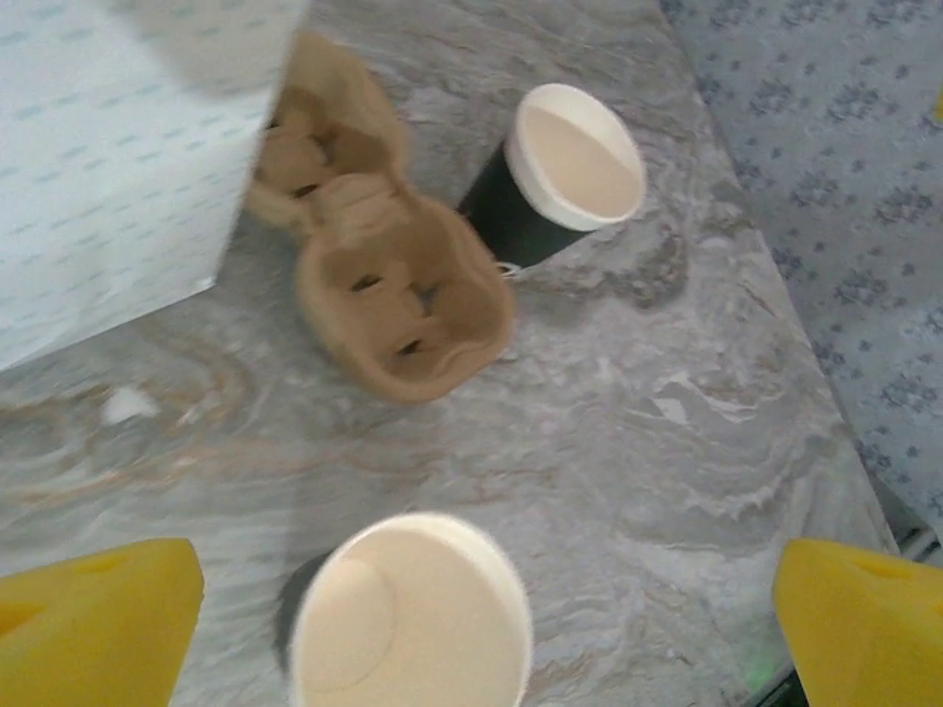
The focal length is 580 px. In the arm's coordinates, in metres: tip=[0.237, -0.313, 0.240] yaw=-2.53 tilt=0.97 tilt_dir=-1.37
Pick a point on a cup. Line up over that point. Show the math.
Cup: at (410, 611)
Where the gripper would land: (249, 590)
Error right in the image ≈ 0.076 m
Error up in the image ≈ -0.010 m
Image right, in the arm's axes = (cos(yaw), sin(yaw)) = (cos(-2.53), sin(-2.53)) = (-0.819, -0.574)
Image up, in the arm's axes = (-sin(yaw), cos(yaw)) = (0.574, -0.819)
Move = error right * image right + error up * image up = 0.076 * (-0.819, -0.574) + (-0.010) * (0.574, -0.819) = (-0.068, -0.035) m
New position = tip + move = (0.237, -0.313) + (-0.068, -0.035) = (0.169, -0.348) m
Length of the move = sqrt((-0.068)^2 + (-0.035)^2) = 0.076 m
Already lined up (within 0.02 m)? 0.076 >= 0.02, so no
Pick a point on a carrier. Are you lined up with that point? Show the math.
Carrier: at (391, 287)
Where the gripper would land: (249, 590)
Error right in the image ≈ 0.051 m
Error up in the image ≈ 0.166 m
Image right, in the arm's axes = (cos(yaw), sin(yaw)) = (cos(-2.53), sin(-2.53)) = (-0.819, -0.574)
Image up, in the arm's axes = (-sin(yaw), cos(yaw)) = (0.574, -0.819)
Move = error right * image right + error up * image up = 0.051 * (-0.819, -0.574) + 0.166 * (0.574, -0.819) = (0.054, -0.165) m
New position = tip + move = (0.237, -0.313) + (0.054, -0.165) = (0.291, -0.478) m
Length of the move = sqrt(0.054^2 + (-0.165)^2) = 0.174 m
Lined up (within 0.02 m)? 0.174 >= 0.02, so no
